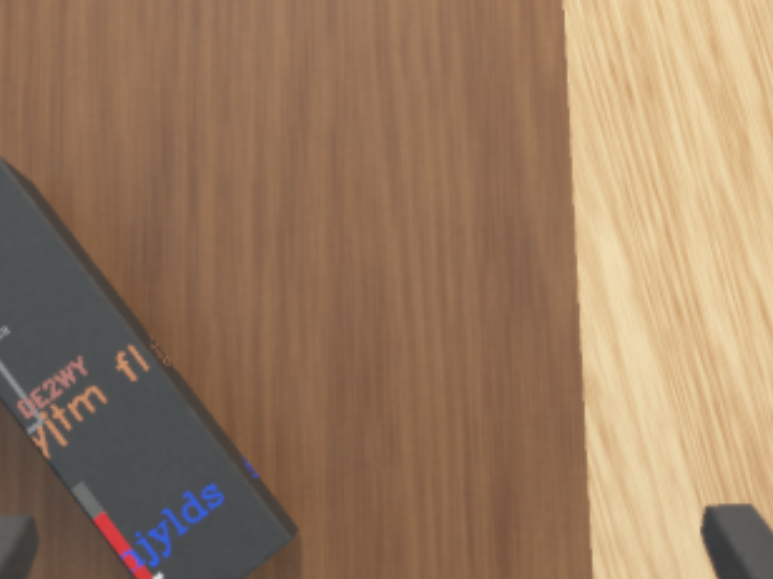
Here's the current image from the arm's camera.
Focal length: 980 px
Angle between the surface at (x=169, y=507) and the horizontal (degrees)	0 degrees
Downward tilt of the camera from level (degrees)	81 degrees
